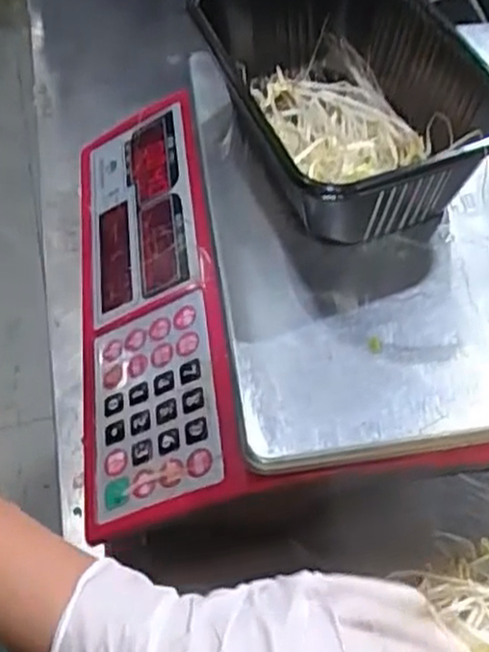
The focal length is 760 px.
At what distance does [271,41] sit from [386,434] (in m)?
0.27

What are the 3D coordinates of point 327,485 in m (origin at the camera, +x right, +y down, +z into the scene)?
(0.042, 0.079, 0.375)

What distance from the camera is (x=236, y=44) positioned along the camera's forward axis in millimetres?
487

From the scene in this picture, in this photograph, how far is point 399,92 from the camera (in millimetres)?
441

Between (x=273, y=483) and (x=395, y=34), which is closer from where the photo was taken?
(x=273, y=483)

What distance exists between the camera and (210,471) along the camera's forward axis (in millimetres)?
370

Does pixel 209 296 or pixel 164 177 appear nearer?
pixel 209 296

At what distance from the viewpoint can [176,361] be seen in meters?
0.42

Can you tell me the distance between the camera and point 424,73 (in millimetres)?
427

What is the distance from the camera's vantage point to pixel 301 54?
47.4cm

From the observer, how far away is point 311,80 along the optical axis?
463 mm

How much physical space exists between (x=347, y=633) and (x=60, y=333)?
0.30 m

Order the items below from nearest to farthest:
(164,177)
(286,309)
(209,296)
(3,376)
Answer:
(286,309)
(209,296)
(164,177)
(3,376)

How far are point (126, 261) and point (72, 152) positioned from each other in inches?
5.48

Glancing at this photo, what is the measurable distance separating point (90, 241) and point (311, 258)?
185 mm

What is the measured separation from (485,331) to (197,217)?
18.0 cm

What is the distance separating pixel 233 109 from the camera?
45.8 cm

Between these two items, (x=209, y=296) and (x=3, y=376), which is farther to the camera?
(x=3, y=376)

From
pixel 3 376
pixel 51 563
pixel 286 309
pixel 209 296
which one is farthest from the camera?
pixel 3 376

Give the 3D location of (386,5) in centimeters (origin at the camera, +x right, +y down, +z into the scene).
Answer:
(8.3, -18.6, 45.0)

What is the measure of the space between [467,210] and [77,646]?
286 mm

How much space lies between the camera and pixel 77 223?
0.56m

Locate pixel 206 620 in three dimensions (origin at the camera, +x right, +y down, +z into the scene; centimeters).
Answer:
(-1.5, 11.8, 30.0)
